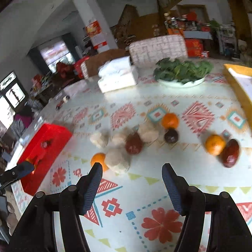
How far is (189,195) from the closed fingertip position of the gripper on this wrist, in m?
0.07

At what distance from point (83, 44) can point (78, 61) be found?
168.48 inches

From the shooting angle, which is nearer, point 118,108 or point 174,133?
point 174,133

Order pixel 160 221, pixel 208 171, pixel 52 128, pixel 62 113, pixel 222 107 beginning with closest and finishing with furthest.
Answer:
1. pixel 160 221
2. pixel 208 171
3. pixel 222 107
4. pixel 52 128
5. pixel 62 113

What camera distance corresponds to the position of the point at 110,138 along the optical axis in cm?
25.9

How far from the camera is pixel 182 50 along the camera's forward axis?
634 mm

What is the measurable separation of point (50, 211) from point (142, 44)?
3.059 feet

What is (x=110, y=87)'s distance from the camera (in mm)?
430

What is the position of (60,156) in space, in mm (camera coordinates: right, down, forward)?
(-181, 81, 285)

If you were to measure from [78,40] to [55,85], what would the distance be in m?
4.13

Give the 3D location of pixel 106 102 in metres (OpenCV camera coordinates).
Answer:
(-0.066, -0.079, 0.392)

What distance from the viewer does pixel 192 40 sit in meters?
1.33

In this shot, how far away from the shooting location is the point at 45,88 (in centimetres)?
305.6

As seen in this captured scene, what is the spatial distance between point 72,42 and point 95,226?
7427 millimetres

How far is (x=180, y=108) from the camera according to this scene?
0.25 metres

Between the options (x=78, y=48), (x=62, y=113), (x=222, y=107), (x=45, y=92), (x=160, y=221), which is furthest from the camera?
(x=78, y=48)

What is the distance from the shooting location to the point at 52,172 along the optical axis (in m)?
0.25

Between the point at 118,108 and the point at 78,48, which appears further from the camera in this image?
the point at 78,48

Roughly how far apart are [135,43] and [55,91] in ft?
11.11

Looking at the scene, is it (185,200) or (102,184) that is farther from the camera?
(102,184)

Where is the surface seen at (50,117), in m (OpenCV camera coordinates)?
(-0.403, -0.052, 0.550)

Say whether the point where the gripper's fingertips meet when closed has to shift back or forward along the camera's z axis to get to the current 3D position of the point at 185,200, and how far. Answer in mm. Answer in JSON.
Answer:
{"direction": "back", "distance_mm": 67}

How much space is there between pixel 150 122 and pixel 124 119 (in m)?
0.07

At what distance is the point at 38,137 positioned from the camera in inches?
16.19

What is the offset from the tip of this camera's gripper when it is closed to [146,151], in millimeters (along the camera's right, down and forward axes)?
(28, 0, 76)

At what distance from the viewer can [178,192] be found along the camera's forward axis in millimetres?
67

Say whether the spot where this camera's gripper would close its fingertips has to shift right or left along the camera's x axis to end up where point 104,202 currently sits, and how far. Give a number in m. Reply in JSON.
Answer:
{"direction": "left", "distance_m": 0.042}
